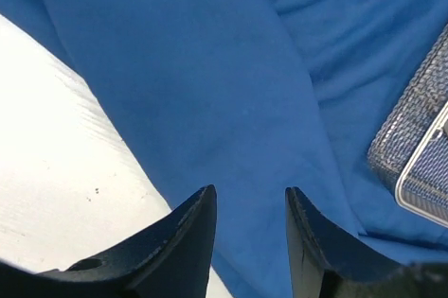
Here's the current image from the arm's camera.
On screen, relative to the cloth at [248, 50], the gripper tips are lower.
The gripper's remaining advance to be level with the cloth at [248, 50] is 16 centimetres.
